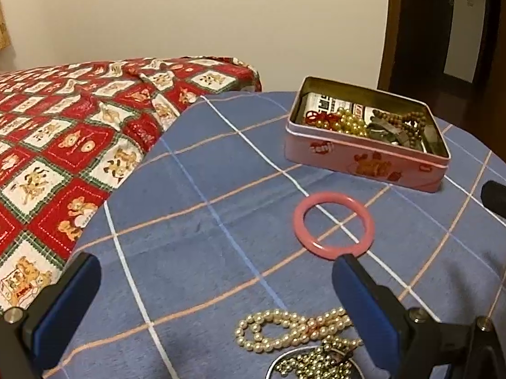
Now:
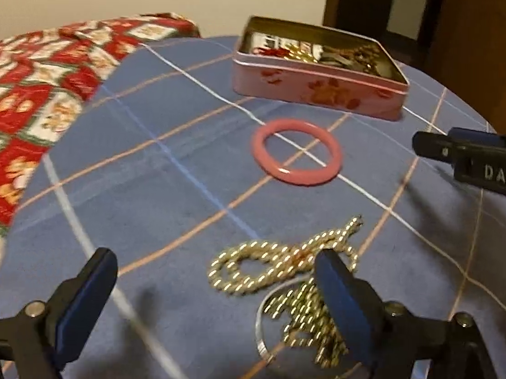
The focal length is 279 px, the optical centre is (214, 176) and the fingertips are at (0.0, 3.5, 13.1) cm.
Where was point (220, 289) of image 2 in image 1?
[241, 346]
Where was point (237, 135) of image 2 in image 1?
[281, 204]
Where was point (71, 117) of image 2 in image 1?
[130, 165]
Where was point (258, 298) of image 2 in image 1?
[272, 357]
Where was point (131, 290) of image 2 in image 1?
[164, 337]
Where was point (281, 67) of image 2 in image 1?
[329, 139]
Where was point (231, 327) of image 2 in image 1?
[244, 378]
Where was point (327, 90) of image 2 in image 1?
[370, 163]
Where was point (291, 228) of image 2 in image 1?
[313, 301]
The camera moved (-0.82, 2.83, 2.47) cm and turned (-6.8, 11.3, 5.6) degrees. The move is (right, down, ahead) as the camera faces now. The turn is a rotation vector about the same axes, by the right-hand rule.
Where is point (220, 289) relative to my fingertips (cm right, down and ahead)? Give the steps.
Same point in image 1: (241, 346)
Lens distortion: too large to triangulate
Depth ≈ 14.6 cm
Right of the camera ≈ 0.3 cm
Down from the camera ≈ 6.3 cm
From the fingertips = (right, down, depth) - fingertips = (0.3, 6.3, 14.6) - (0.0, 3.5, 13.1) = (0.3, 2.8, 1.5) cm
Between the fingers? no
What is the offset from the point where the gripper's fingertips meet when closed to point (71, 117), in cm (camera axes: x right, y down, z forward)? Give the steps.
Same point in image 1: (130, 165)
Lens distortion: too large to triangulate
Depth ≈ 28.3 cm
Right of the camera ≈ -16.3 cm
Down from the camera ≈ -6.8 cm
From the fingertips = (right, down, depth) - fingertips = (-16.3, -6.8, 28.3) - (0.0, 3.5, 13.1) = (-16.3, -10.3, 15.2) cm
Between the fingers? no
